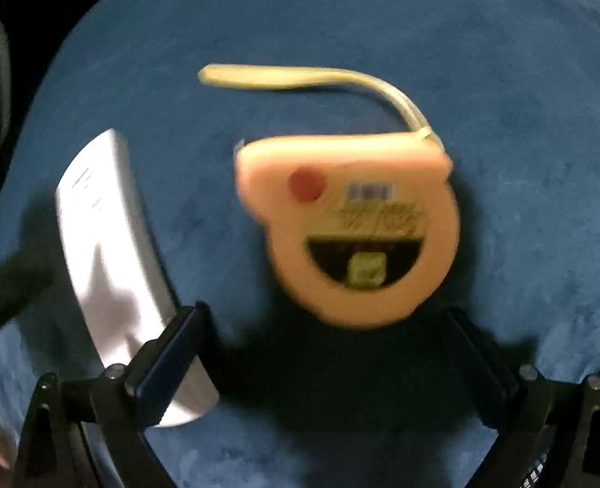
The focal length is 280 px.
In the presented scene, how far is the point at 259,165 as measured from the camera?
0.100 metres

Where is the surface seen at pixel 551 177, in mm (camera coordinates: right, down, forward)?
(128, -33, 99)

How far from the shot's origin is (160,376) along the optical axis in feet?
0.249

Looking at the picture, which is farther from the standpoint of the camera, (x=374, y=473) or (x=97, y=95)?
(x=97, y=95)

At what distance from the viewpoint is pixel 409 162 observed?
0.301 ft

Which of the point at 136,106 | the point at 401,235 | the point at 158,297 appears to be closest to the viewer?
the point at 401,235

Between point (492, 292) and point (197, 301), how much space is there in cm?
13.4

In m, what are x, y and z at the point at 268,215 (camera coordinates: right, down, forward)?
(-0.011, -0.010, 0.100)

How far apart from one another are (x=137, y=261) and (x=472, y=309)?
14.8cm

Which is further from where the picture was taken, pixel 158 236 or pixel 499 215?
pixel 158 236

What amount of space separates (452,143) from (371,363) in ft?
0.343

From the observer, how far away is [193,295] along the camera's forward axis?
0.409 ft

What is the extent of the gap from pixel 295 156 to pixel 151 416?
0.326 ft

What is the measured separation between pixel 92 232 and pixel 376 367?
15.1 cm

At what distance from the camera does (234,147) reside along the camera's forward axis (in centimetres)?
12.5

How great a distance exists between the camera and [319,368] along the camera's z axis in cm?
11.5

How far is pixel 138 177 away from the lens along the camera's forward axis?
13.3cm

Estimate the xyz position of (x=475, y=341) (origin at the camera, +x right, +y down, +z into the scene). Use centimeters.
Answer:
(5.9, 3.4, 7.9)

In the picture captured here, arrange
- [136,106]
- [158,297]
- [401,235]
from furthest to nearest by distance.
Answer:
[136,106] → [158,297] → [401,235]

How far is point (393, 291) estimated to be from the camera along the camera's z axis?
0.095 metres

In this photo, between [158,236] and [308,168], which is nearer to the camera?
[308,168]

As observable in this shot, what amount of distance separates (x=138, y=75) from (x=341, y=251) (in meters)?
0.171

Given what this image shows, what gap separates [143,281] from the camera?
0.110 meters
